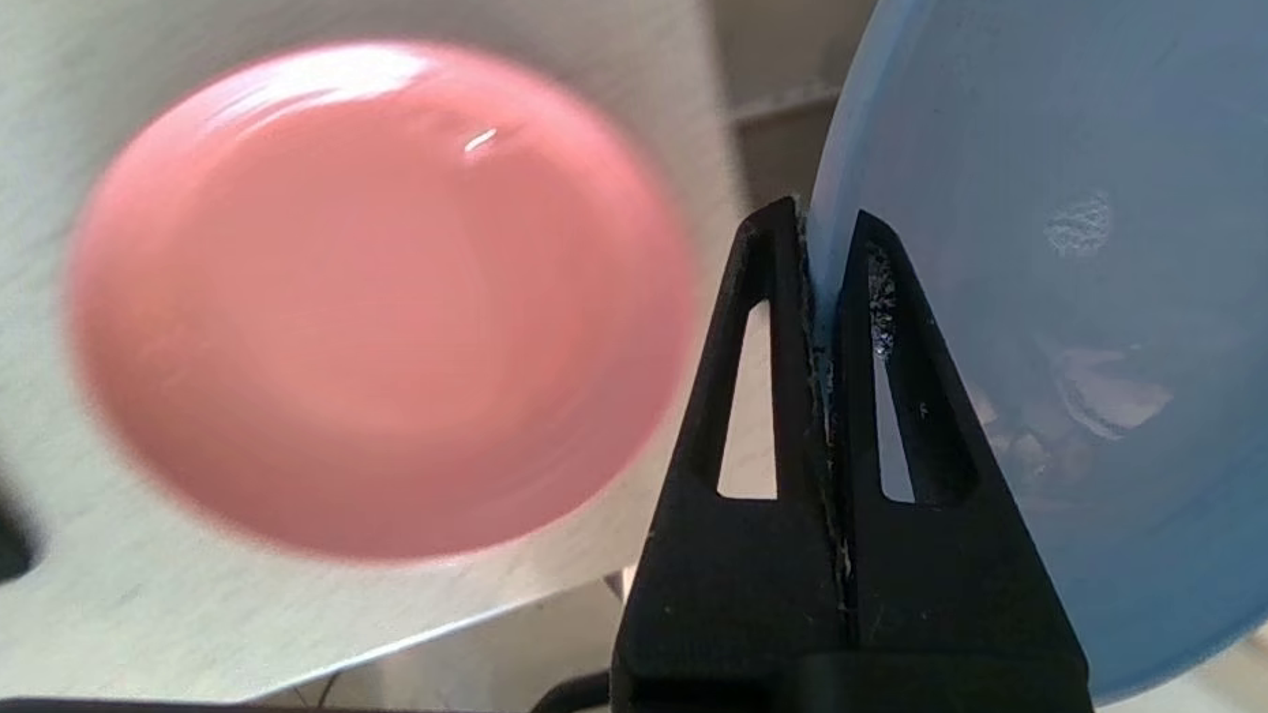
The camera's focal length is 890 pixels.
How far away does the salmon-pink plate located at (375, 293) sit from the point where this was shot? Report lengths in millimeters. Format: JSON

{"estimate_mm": 314}

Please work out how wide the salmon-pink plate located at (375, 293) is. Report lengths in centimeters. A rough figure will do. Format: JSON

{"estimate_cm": 20}

